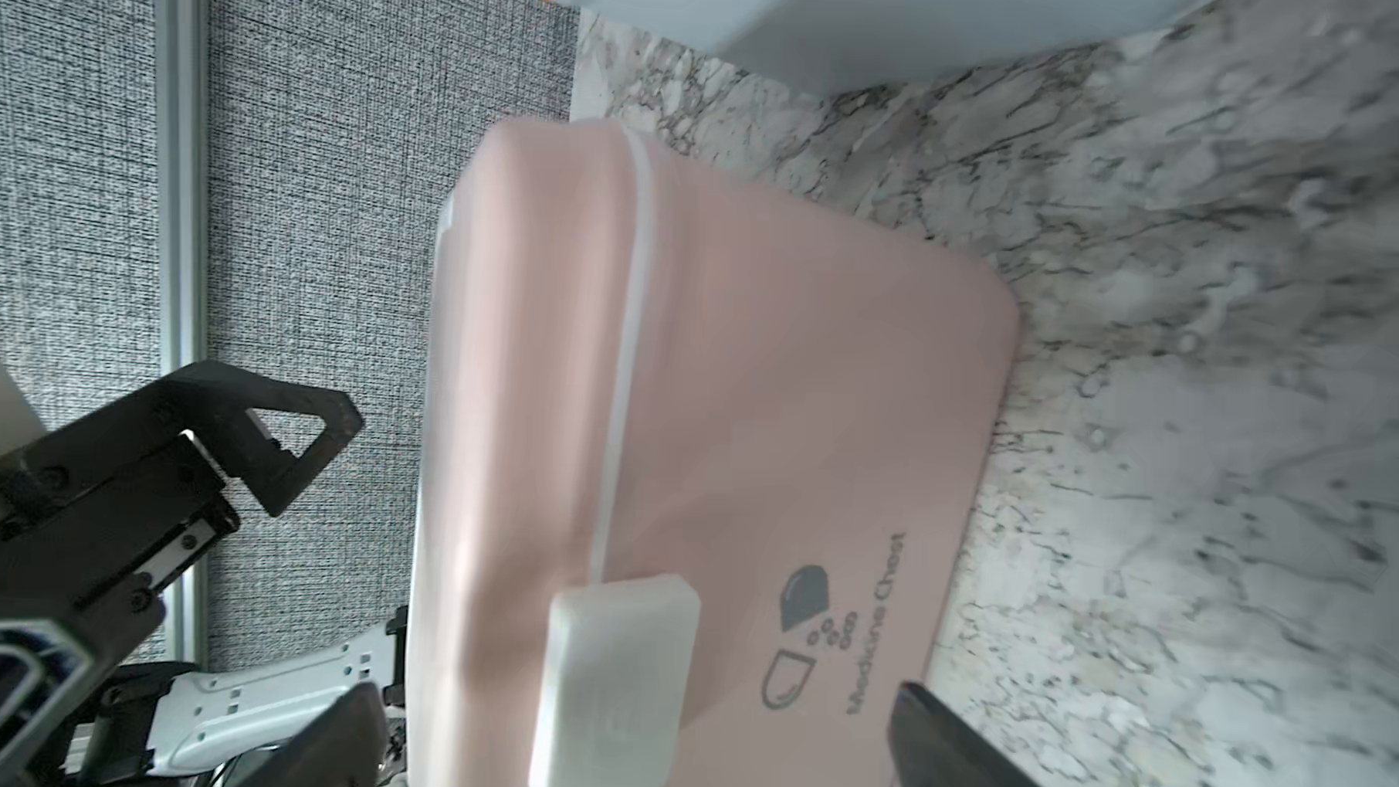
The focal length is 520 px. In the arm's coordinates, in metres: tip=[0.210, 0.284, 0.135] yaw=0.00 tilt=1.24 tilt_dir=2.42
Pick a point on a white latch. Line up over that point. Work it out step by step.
White latch: at (612, 700)
Where the gripper would land: (1045, 661)
Offset right in the picture: about -0.013 m
Offset up in the picture: about 0.000 m
Picture right, in the arm's axes = (cos(yaw), sin(yaw)) = (cos(0.00), sin(0.00)) = (1.000, 0.000)
Picture up, in the arm's axes = (-sin(yaw), cos(yaw)) = (0.000, 1.000)
Move = offset right * picture right + offset up * picture up = -0.013 * (1.000, 0.000) + 0.000 * (0.000, 1.000) = (-0.013, 0.000) m
Goal = tip + move = (0.210, 0.284) + (-0.013, 0.000) = (0.197, 0.284) m
Distance to move = sqrt((-0.013)^2 + 0.000^2) = 0.013 m
Lined up to begin with (within 0.02 m)? 0.013 < 0.02, so yes
